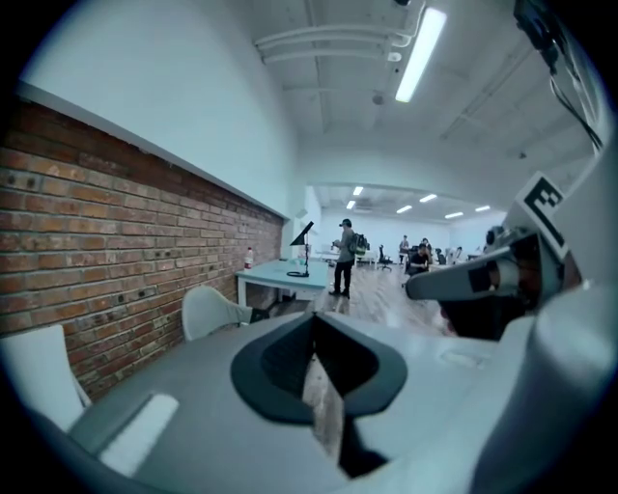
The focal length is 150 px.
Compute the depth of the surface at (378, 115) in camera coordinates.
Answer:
around 1.959m
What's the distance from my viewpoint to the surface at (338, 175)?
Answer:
around 2.364m
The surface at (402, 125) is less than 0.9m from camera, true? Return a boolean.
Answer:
false
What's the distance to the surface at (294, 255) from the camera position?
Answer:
around 2.522m
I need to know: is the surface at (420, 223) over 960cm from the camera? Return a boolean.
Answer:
false
